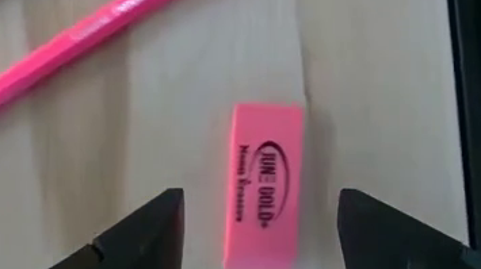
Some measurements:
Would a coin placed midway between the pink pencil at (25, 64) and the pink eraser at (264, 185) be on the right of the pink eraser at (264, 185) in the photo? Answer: no
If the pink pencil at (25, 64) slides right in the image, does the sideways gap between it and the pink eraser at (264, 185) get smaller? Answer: yes
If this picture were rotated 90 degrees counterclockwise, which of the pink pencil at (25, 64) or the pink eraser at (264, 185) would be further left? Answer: the pink pencil
